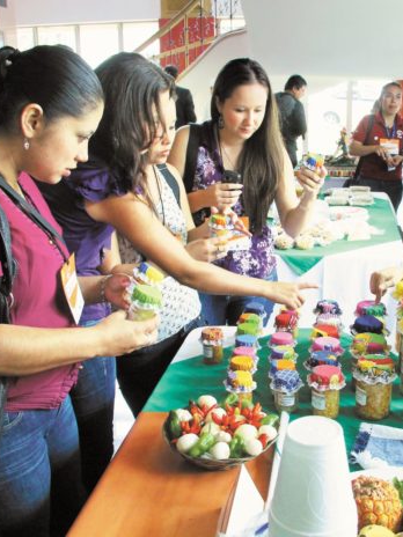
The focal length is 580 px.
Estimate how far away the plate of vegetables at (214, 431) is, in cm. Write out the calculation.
Endpoints: (163, 431), (278, 431)
Real size ≈ 24.3 cm
Apparent size = 278 - 163 = 115 px
Depth = focal length · real size / apparent size = 580 · 24.3 / 115 = 122.6 cm
